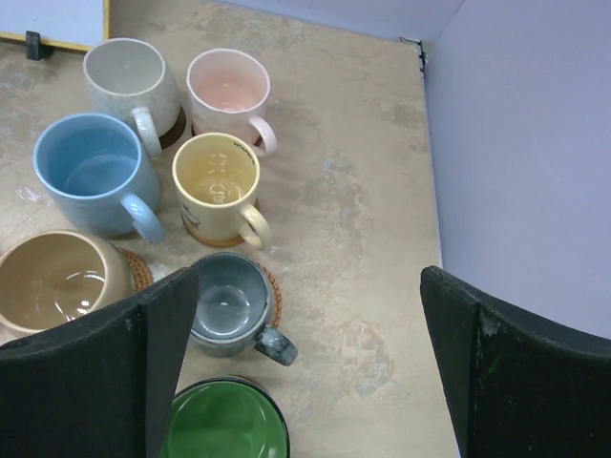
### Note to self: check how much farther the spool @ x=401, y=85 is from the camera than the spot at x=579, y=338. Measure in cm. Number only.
Not visible.

### Locate the blue cup with one point.
x=91, y=172

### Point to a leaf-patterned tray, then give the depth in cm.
Leaf-patterned tray not visible.

